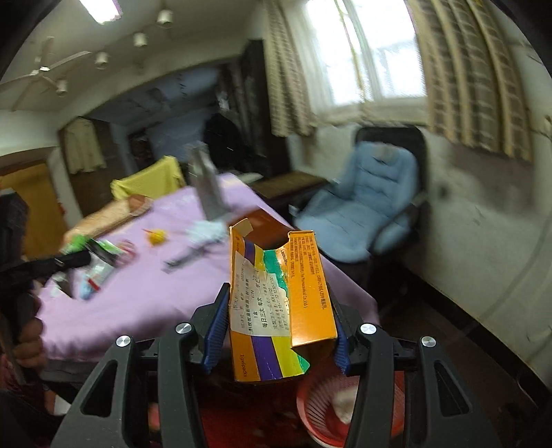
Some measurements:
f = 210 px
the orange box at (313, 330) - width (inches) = 0.8
